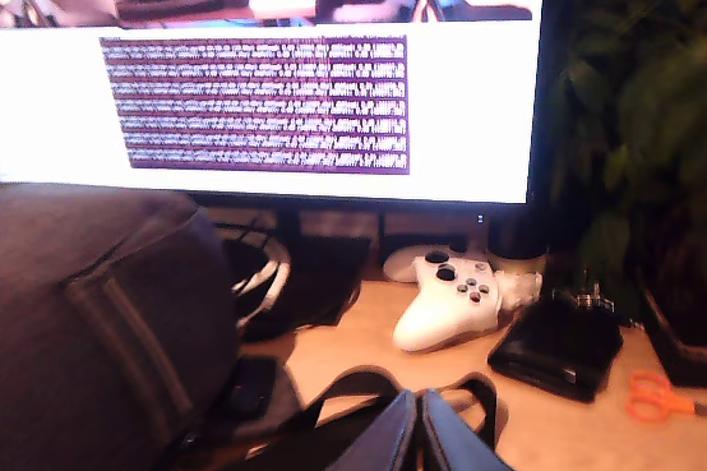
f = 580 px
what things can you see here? a monitor, a game controller, a dark bag, cables, a black wallet-like item, orange-handled scissors, a plant
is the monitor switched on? yes, the screen is lit up.
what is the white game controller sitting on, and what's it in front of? it's on the wooden desk, in front of the monitor.
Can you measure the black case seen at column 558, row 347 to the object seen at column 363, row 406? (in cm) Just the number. 18
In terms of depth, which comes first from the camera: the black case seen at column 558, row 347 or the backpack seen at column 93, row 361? backpack
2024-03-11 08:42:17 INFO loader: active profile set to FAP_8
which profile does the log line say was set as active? FAP_8
